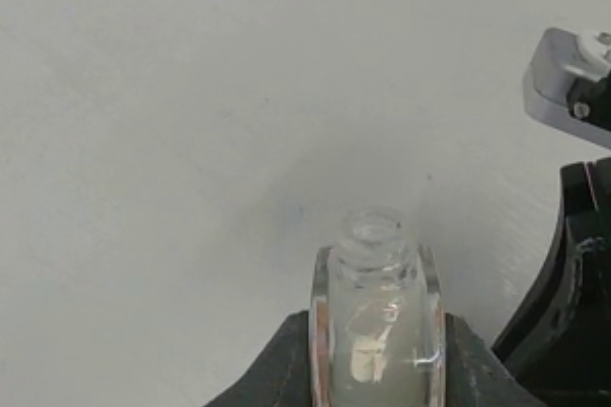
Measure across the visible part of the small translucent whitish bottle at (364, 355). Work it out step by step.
Real size: about 2.0 cm
Edges: (311, 355), (442, 355)
Size in pixels = 442 - 311 = 131 px
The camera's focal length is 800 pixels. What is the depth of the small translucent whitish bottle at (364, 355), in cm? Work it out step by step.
Distance = focal length * real size / size in pixels = 800 * 2.0 / 131 = 12.2 cm
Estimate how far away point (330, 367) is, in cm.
12.0
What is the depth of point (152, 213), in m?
0.405
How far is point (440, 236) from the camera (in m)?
0.439
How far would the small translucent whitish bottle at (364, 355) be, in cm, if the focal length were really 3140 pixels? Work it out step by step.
Distance = focal length * real size / size in pixels = 3140 * 2.0 / 131 = 47.9 cm
